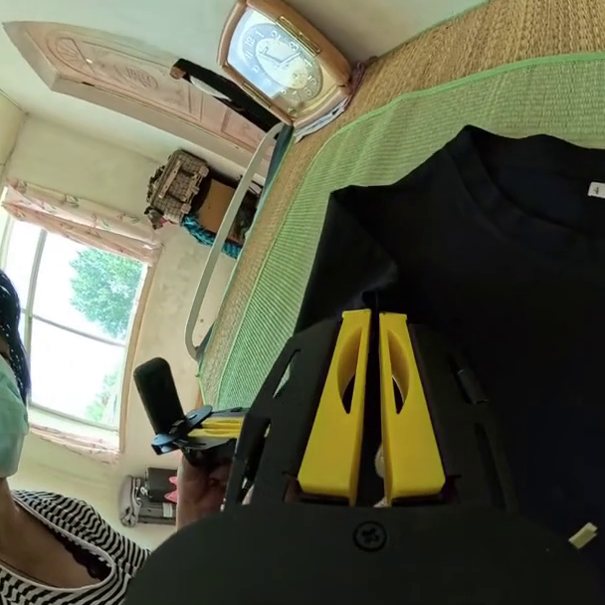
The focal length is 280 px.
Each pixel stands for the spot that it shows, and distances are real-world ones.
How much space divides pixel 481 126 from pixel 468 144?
0.146 feet

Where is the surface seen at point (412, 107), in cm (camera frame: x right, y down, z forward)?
(12.3, -24.9, 28.5)

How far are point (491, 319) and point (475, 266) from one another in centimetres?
3.9

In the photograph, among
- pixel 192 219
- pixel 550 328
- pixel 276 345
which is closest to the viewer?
pixel 550 328

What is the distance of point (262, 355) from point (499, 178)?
0.406m

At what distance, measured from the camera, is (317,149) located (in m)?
0.565

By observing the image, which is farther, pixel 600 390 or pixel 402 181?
pixel 402 181

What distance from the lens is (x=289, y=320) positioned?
0.411m

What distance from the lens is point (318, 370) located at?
0.087m

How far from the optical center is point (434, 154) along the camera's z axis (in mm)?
203

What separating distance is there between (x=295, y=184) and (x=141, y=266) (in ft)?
8.201

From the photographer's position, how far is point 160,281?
8.624 ft

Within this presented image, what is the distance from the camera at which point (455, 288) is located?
0.165m

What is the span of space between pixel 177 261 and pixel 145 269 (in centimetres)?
33.5

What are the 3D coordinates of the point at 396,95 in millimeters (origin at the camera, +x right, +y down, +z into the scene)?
(121, -312, 335)

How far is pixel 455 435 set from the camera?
6.0 cm

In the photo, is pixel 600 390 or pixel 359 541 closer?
pixel 359 541

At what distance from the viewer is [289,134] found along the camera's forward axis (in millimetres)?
805

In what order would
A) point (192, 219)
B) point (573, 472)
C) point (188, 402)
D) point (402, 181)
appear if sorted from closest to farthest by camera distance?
point (573, 472) < point (402, 181) < point (192, 219) < point (188, 402)

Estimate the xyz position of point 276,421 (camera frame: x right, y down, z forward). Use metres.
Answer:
(-0.008, 0.032, 0.074)

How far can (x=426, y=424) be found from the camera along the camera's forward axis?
0.065 metres

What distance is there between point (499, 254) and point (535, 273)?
0.029 metres

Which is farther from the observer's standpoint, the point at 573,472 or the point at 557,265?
the point at 557,265
